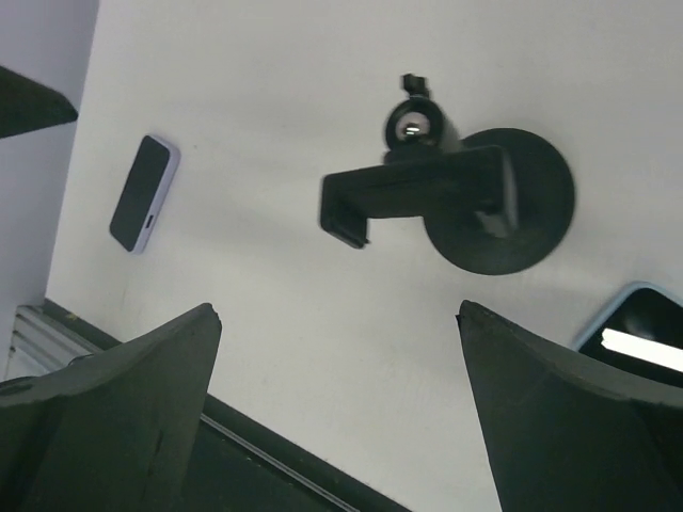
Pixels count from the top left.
What distance separates the point at x=249, y=240 from the camera? In cm, please. Return JSON.
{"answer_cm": 44.9}
How far does the camera sit from the point at x=491, y=74? In cm, please. Return JSON.
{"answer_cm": 32.9}
Of the point at x=52, y=411 and the point at x=349, y=27, which lies nearer to the camera? Return JSON.
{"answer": "point at x=52, y=411"}
Work out which of the point at x=136, y=345 and the point at x=313, y=95 is closer to the camera. Return JSON.
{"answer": "point at x=136, y=345"}
Would you say the point at x=73, y=134 lies more than 30 centimeters from where the camera is? Return JSON.
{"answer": true}
